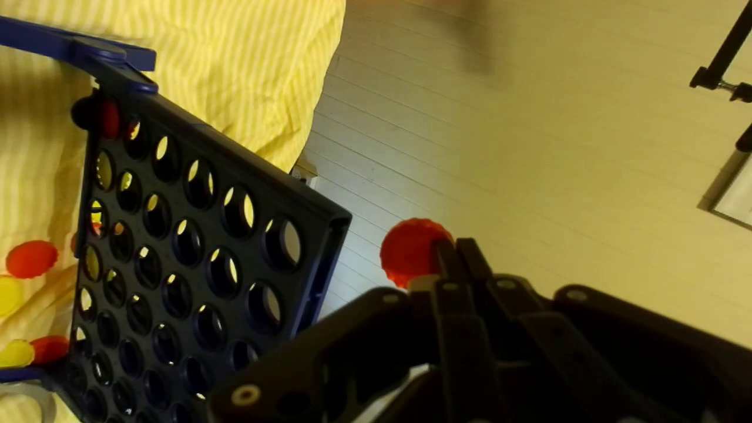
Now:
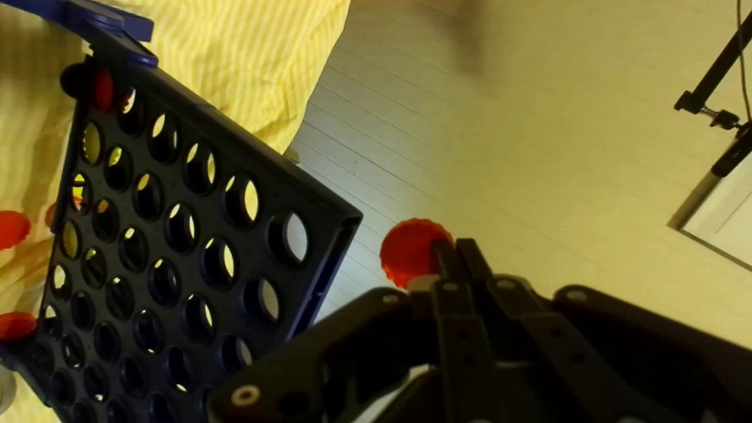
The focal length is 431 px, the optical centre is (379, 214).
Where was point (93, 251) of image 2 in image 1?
[113, 272]
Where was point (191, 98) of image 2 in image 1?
[187, 120]
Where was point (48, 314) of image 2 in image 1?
[79, 336]
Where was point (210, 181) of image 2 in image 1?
[211, 196]
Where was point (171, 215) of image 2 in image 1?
[179, 231]
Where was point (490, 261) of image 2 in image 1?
[515, 258]
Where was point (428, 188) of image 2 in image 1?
[446, 189]
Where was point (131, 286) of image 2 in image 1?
[148, 303]
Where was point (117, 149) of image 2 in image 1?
[127, 174]
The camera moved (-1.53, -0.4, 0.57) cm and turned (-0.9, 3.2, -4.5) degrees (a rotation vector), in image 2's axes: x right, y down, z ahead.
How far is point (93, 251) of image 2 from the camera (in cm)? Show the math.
In image 1: (113, 272)
Lens distortion: small
With the camera's turn undone = (113, 272) rotated by (0.9, -3.2, 4.5) degrees = (75, 244)
Disparity in x = 75 - 93 = -18 px
Pixels from centre = 75 - 379 = -304 px
Depth = (focal length * move right - pixels from centre * move ahead) / disparity = (431 * (-1.53) - (-304) * 0.57) / (-18) = (-659.43 - (-173.28)) / (-18) = -486.15 / (-18) = 27.0 cm
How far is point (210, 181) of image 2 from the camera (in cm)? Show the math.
In image 1: (211, 196)
Lens distortion: small
With the camera's turn undone = (211, 196) rotated by (0.9, -3.2, 4.5) degrees = (185, 174)
Disparity in x = 185 - 210 = -25 px
Pixels from centre = 185 - 379 = -194 px
Depth = (focal length * move right - pixels from centre * move ahead) / disparity = (431 * (-1.53) - (-194) * 0.57) / (-25) = (-659.43 - (-110.58)) / (-25) = -548.85 / (-25) = 22.0 cm
